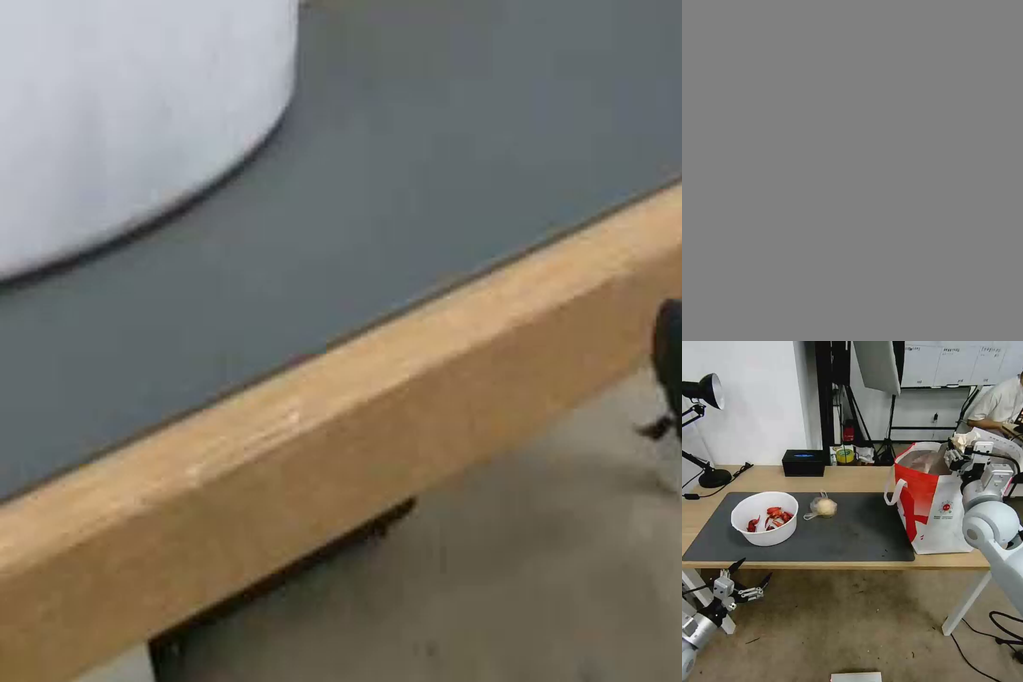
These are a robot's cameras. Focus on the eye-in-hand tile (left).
Q1. distance camera the surface at 496,615
A1. ~46.1 in

Q2. What is the direct line distance between the surface at 475,633 and the surface at 66,91?
A2. ~41.5 in

Q3. Between the surface at 66,91 and the surface at 145,218, which is at greater depth?
A3. the surface at 145,218

